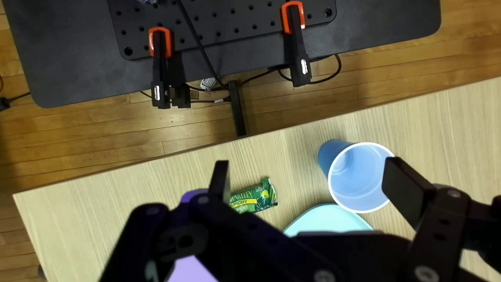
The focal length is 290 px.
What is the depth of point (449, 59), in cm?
120.9
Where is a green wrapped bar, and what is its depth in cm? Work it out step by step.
Pixel: (253, 199)
Opposite edges: (247, 188), (259, 211)
Size in pixels = √((259 − 247)² + (211 − 188)²) = 26 px
Actual size ≈ 4.2 cm
Depth = focal length × actual size / size in pixels = 290 × 4.2 / 26 = 46.8 cm
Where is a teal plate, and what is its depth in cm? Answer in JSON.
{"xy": [329, 219], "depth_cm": 49.2}
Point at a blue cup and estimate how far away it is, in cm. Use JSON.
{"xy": [357, 176], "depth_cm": 43.8}
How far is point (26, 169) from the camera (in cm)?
121.2
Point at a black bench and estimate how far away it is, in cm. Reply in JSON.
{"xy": [78, 70], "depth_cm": 41.1}
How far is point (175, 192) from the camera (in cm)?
48.1
